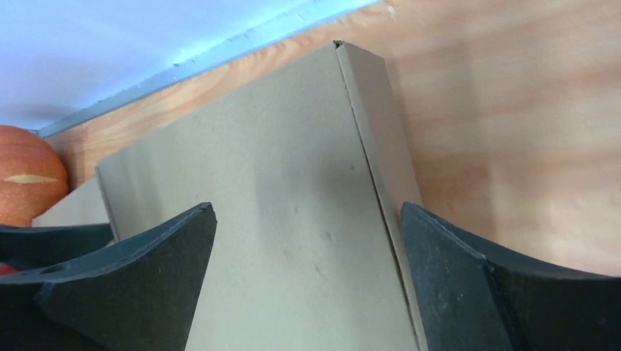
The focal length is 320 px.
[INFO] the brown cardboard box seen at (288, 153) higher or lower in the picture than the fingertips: higher
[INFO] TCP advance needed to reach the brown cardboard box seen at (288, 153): 4.1 centimetres
